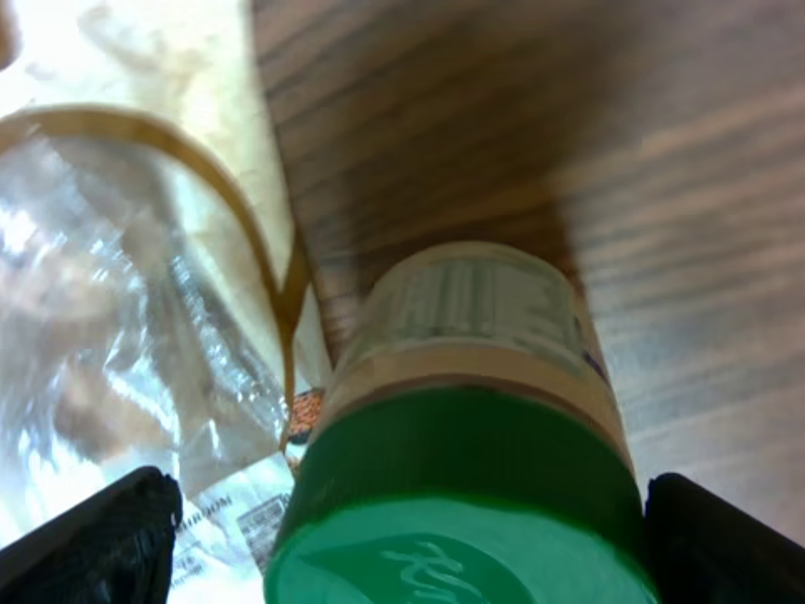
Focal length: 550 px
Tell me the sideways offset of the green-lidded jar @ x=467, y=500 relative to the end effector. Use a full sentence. Compared with the fingertips, the green-lidded jar @ x=467, y=500 sits off to the side by 0.6 cm right.
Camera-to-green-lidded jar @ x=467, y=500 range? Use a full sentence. The green-lidded jar @ x=467, y=500 sits 7.1 cm from the camera.
